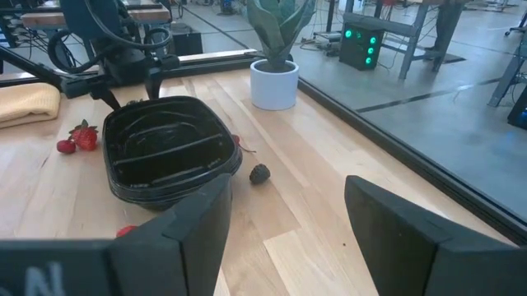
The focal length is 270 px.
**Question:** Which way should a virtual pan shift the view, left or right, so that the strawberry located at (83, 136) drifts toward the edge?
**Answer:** right

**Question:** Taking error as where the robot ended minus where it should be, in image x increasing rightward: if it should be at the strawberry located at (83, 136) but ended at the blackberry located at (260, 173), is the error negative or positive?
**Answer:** positive

